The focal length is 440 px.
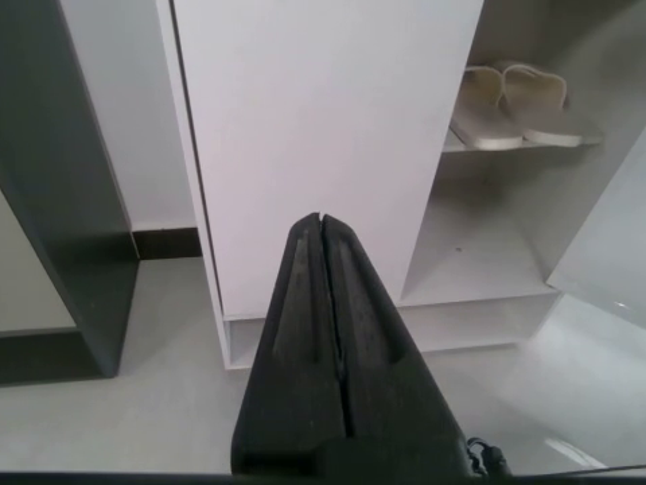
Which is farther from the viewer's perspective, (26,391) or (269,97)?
(26,391)

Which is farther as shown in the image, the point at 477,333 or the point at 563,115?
the point at 477,333

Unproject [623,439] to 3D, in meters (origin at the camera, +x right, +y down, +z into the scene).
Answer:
(0.392, 0.259, 0.602)

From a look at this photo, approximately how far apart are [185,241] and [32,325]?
0.302 m

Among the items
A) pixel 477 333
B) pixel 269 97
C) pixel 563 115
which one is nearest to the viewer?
pixel 269 97

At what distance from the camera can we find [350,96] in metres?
0.363

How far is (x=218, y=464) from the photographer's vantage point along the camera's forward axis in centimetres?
52.8

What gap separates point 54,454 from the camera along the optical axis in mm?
516

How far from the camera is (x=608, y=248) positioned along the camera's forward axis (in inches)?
20.73

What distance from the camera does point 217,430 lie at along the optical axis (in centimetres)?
55.6

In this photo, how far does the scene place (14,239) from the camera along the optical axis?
0.403 meters

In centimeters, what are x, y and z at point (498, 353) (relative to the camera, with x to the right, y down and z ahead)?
(26.0, 16.6, 67.5)

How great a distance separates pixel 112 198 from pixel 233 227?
313mm

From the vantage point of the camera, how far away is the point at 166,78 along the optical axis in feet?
1.872

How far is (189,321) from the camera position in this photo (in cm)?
67.2

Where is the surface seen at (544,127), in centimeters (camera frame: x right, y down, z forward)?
(23.4, -12.2, 48.8)

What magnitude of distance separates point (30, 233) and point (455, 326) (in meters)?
0.555

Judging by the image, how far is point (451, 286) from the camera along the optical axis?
1.953ft

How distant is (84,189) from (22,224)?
147 millimetres

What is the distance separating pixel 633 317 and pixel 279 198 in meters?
0.452

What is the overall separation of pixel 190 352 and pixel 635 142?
594 mm

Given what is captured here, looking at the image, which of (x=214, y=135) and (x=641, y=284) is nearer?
(x=214, y=135)

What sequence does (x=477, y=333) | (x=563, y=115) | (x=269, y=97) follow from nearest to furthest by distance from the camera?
(x=269, y=97), (x=563, y=115), (x=477, y=333)
